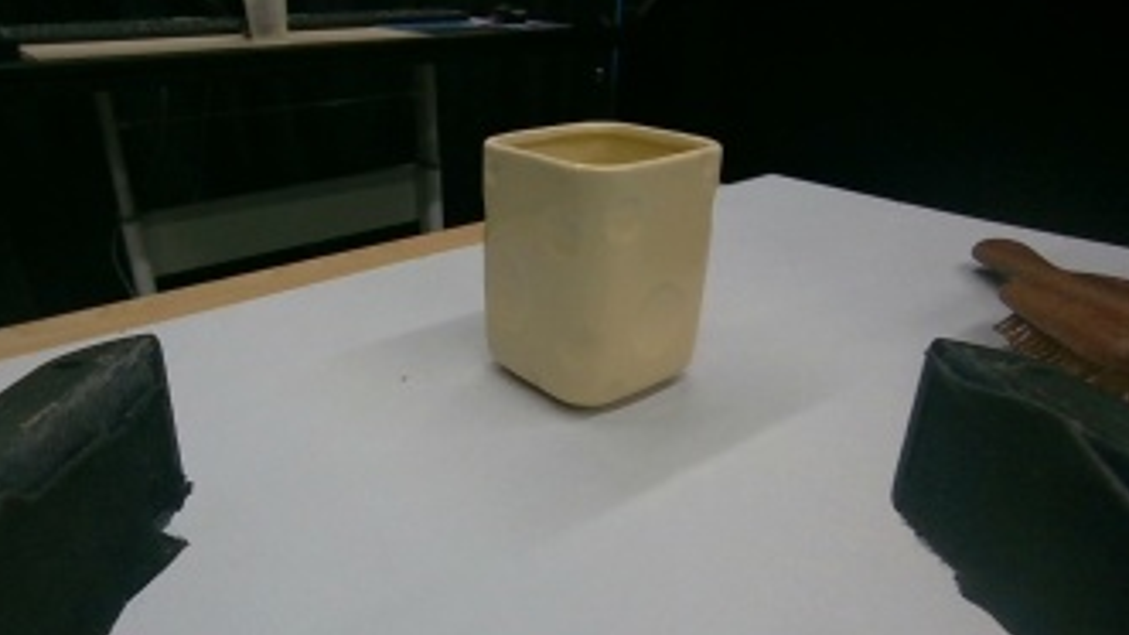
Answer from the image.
1. How about the cup at 602,189, does it exceed 5 cm across? (Y/N)
Y
2. Report the point-to-point distance between the cup at 602,189 and the brush at 1113,329. Use a full sentence.
The Euclidean distance from the cup at 602,189 to the brush at 1113,329 measures 22.1 cm.
